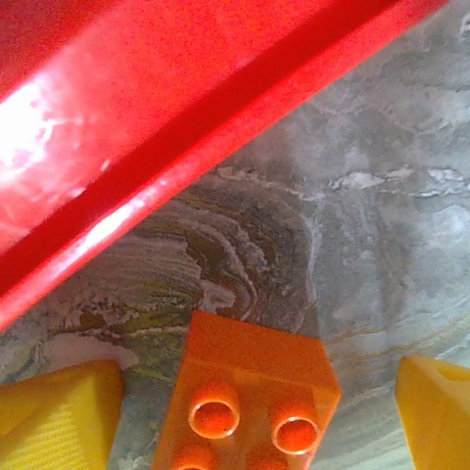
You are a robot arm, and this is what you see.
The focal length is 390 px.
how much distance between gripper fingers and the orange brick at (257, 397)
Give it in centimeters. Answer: From the fingertips, the distance to the orange brick at (257, 397) comes to 2.1 cm.
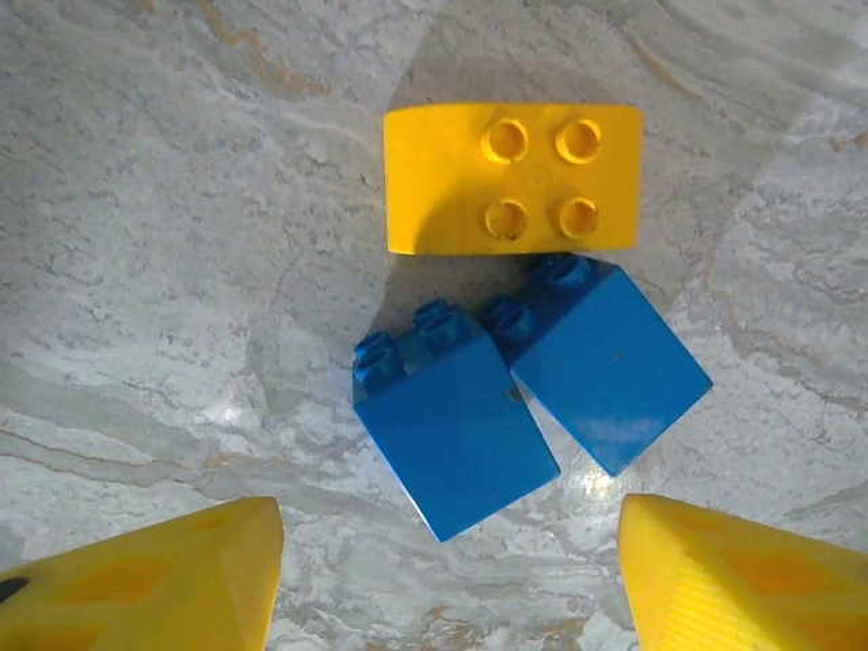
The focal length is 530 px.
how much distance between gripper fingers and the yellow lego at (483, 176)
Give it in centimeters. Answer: From the fingertips, the distance to the yellow lego at (483, 176) comes to 7.0 cm.
